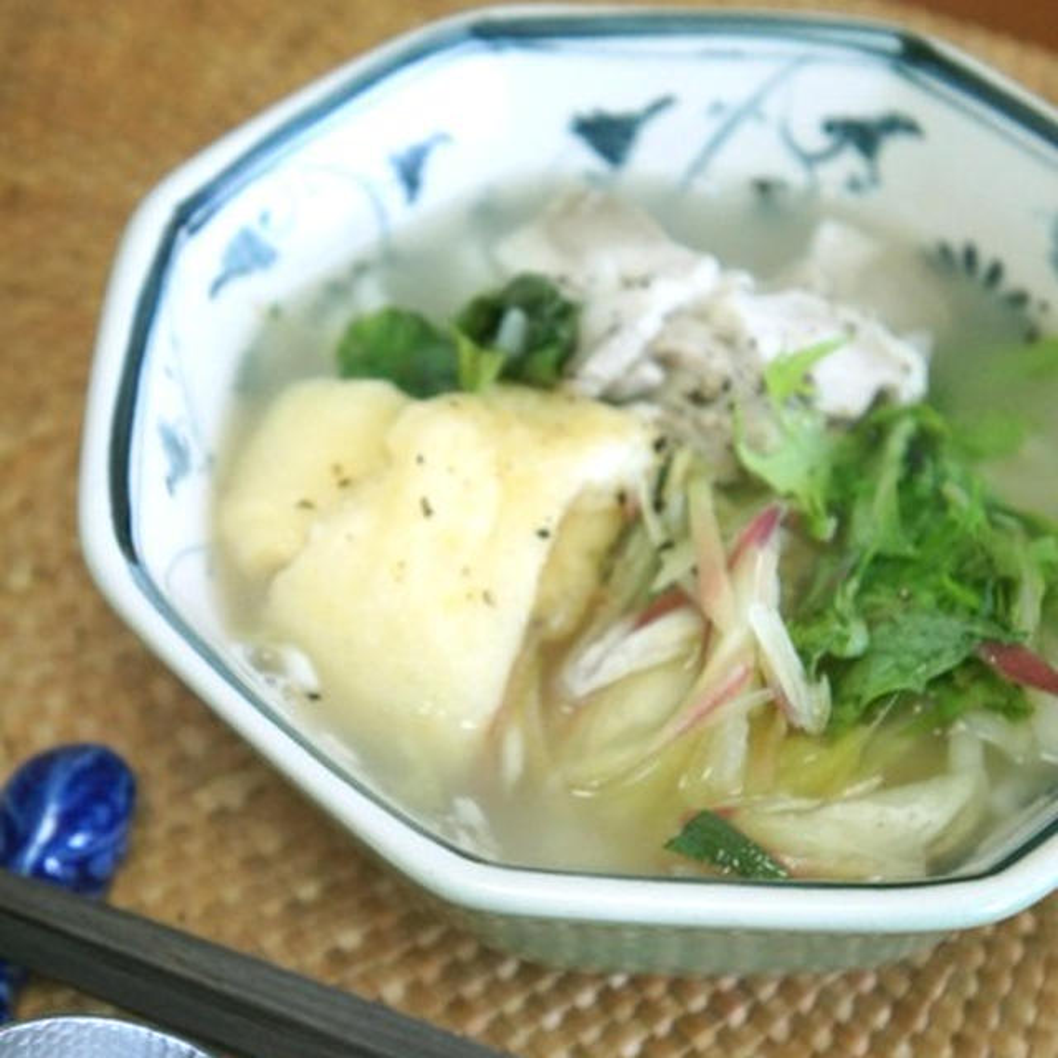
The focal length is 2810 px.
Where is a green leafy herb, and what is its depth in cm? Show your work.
Pixel: (916, 571)
Edge pixels: (916, 405), (919, 700)
Apparent size = sqrt((919 - 916)^2 + (700 - 405)^2) = 295 px
Physical size ≈ 4.3 cm
Distance from the camera = focal length * physical size / apparent size = 2810 * 4.3 / 295 = 41.0 cm
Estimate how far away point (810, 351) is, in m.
0.44
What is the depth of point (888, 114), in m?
0.49
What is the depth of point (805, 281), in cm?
48.1
